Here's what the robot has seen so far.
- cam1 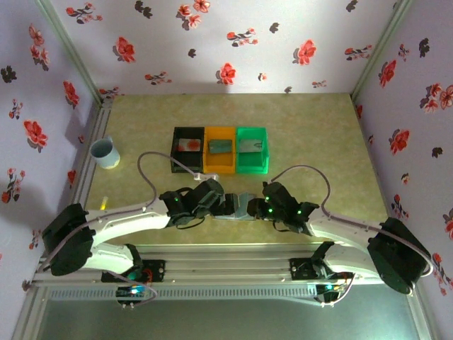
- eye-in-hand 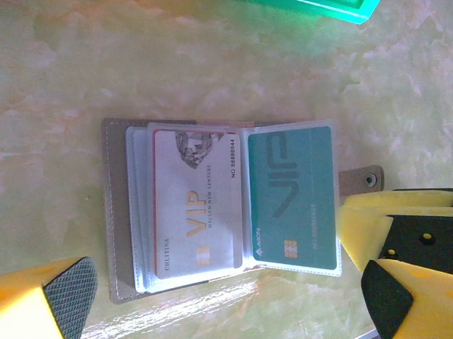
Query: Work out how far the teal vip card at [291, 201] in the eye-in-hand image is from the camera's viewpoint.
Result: Approximately 167 mm
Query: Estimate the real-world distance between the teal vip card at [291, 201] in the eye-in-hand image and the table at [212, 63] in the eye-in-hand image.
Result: Approximately 108 mm
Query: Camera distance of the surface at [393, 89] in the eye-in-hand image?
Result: Approximately 273 mm
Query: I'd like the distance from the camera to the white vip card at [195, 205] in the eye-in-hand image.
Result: Approximately 168 mm
